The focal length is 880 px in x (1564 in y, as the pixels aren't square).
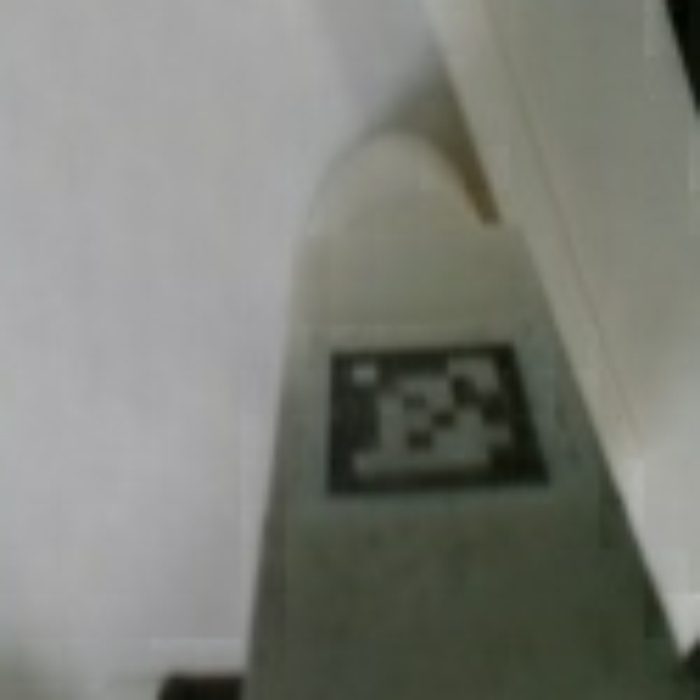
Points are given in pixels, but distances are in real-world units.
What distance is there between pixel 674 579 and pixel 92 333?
3.81 inches

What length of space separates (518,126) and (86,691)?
97 mm

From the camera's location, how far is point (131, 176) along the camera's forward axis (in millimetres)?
146

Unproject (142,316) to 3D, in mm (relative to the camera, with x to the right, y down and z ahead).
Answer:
(-35, -3, 151)

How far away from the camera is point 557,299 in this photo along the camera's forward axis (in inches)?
4.99

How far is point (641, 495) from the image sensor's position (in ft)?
0.435

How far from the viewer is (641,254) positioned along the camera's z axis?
12.5 cm

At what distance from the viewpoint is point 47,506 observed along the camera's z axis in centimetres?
15.6

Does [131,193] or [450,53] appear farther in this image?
[131,193]

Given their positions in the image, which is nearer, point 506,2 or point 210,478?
point 506,2

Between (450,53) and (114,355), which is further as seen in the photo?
(114,355)

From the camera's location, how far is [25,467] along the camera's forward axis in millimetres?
155

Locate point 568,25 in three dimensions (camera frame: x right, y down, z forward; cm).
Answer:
(3.0, -2.5, 11.8)

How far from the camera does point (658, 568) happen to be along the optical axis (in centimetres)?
13.5

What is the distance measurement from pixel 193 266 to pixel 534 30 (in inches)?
2.45

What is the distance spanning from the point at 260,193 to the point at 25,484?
5.0cm

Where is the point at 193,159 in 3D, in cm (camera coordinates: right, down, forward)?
(-2.6, -1.8, 14.6)

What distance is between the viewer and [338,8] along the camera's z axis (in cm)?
14.3

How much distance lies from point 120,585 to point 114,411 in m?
0.018

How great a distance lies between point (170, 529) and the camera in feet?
0.519

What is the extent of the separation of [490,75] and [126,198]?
6.3 centimetres
